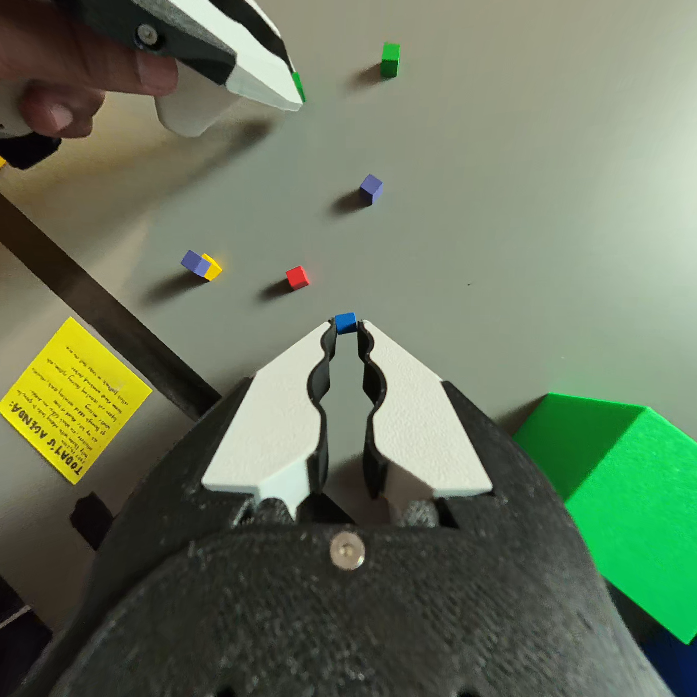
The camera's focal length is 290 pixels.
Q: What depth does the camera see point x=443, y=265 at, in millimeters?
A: 179
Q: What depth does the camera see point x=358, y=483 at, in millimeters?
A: 175
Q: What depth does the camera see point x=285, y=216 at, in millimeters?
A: 188
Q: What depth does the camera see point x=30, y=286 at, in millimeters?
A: 198
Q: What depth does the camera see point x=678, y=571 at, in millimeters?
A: 106
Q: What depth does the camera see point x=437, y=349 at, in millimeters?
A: 177
